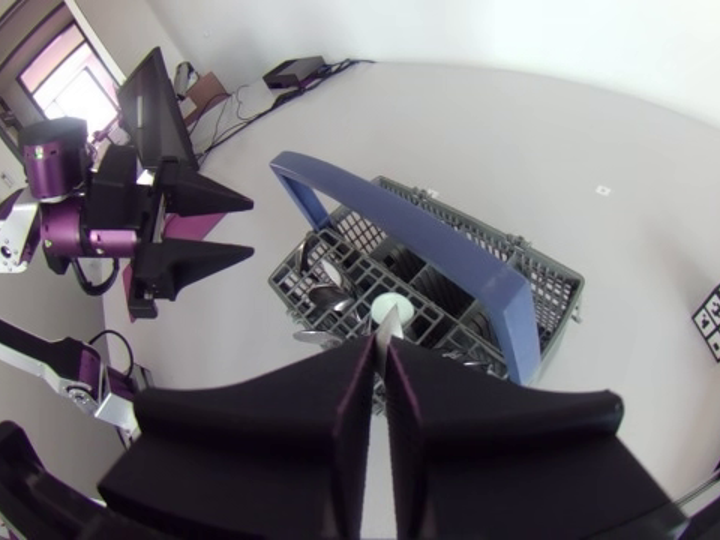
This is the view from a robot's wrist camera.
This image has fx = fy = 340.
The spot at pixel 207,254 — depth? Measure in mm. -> 247 millimeters.
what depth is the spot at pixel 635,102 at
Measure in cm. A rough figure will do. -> I'd estimate 39 centimeters.
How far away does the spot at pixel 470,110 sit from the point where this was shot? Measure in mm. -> Close to 534 millimeters.
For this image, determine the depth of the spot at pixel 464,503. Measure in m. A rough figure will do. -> Roughly 0.03 meters.
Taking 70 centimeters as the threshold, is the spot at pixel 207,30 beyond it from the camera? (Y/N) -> Y
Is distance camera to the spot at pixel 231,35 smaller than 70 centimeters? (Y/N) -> N
